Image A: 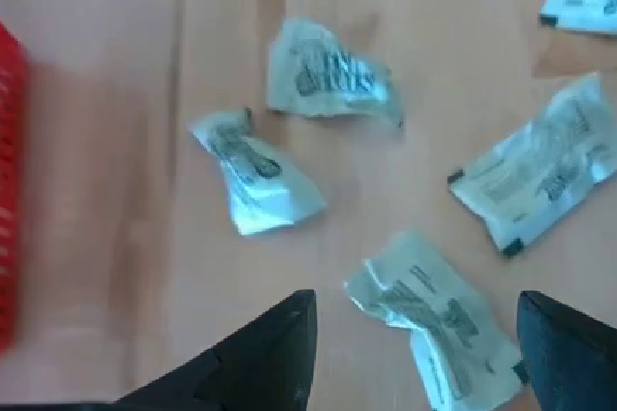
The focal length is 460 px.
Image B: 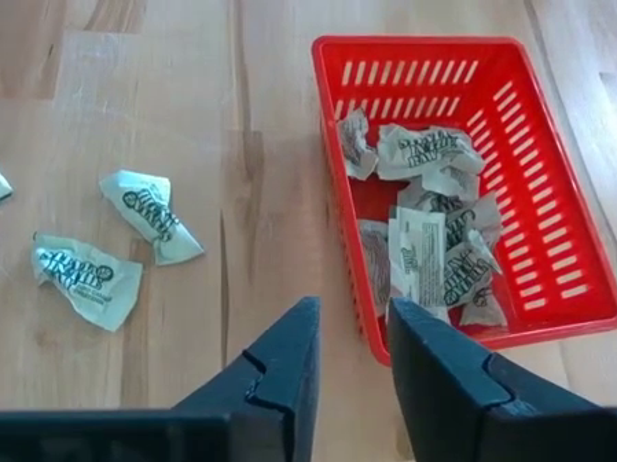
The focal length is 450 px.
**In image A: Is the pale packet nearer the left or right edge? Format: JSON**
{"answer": "right"}

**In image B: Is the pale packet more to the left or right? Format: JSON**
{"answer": "left"}

